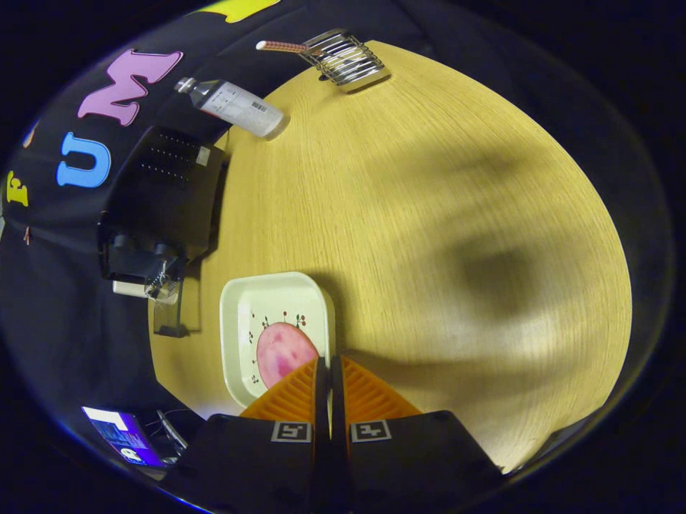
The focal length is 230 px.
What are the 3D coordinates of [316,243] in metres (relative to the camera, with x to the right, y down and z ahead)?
(-0.025, -0.014, 0.216)

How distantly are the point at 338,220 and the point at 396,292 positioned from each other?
8.8cm

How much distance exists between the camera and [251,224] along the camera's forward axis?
289 millimetres

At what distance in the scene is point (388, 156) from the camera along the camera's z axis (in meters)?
0.18

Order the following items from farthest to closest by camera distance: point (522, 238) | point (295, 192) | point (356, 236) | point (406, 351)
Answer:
point (295, 192), point (356, 236), point (406, 351), point (522, 238)

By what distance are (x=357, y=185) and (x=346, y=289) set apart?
0.341 feet

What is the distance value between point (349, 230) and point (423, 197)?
0.225 ft

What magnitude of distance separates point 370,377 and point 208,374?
337mm

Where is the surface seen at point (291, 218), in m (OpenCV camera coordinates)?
(-0.055, -0.047, 0.244)

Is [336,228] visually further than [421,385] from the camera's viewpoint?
Yes

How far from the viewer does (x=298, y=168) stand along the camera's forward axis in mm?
253

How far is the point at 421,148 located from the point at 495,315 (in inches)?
5.97

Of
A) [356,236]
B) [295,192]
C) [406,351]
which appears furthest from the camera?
[295,192]

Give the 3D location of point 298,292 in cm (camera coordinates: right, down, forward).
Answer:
(-3.7, 3.4, 19.1)

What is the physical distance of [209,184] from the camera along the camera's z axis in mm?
330

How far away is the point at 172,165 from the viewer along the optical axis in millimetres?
270

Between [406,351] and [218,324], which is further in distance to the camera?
[218,324]

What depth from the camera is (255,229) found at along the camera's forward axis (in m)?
0.28

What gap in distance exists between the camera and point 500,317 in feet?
0.38

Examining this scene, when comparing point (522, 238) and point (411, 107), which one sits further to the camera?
point (411, 107)

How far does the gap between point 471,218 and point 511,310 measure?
7.2 cm

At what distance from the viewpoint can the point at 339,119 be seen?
0.23 metres

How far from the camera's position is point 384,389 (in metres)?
0.10
